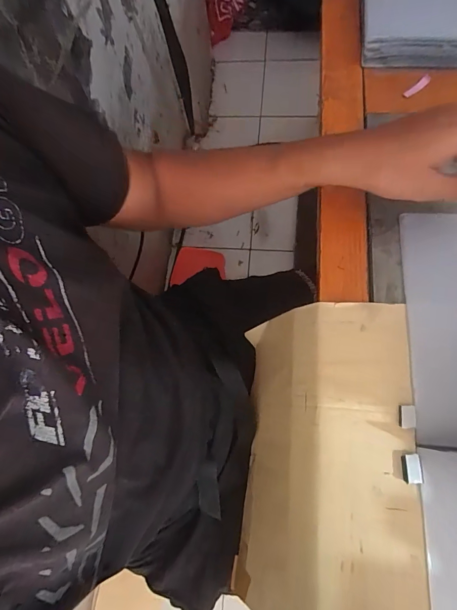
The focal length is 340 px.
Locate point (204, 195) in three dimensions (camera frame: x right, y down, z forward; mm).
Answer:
(-28, -127, 400)

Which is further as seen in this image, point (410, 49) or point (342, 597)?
point (410, 49)

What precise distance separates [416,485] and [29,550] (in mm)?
296

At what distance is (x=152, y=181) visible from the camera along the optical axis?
0.402 metres

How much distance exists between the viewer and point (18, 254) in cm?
22.5

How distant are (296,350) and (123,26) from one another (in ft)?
2.959

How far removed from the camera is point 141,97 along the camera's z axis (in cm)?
99.5

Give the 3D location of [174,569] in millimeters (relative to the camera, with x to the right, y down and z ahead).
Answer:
(-65, 314, 409)

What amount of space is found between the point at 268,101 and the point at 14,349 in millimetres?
1837

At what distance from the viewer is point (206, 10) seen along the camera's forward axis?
152.9cm

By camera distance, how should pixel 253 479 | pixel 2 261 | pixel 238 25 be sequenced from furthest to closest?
pixel 238 25
pixel 253 479
pixel 2 261

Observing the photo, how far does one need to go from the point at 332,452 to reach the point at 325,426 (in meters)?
0.023

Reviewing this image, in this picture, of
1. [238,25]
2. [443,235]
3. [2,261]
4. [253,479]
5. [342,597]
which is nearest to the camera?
[2,261]

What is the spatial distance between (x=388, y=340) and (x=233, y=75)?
170.9 centimetres

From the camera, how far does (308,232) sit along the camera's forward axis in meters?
1.267

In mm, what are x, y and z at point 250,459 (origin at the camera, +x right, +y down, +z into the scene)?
(27, 191, 429)

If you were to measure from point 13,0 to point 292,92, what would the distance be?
1.417 meters

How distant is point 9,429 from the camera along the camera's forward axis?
8.33 inches

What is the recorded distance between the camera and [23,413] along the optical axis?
0.221 metres

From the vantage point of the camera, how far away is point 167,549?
0.407 m

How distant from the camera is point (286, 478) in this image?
1.134ft

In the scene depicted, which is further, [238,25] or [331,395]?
[238,25]

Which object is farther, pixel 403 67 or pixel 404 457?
pixel 403 67
